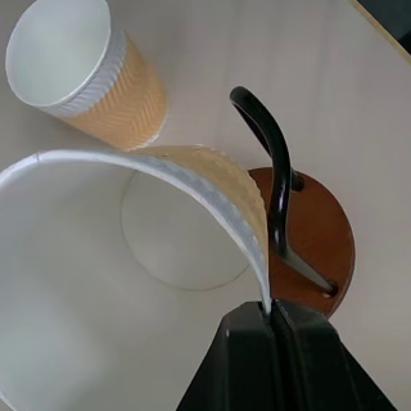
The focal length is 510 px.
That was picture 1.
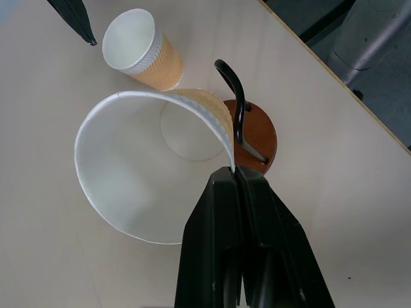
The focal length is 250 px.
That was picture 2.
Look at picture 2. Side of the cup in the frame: left.
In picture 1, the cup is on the left.
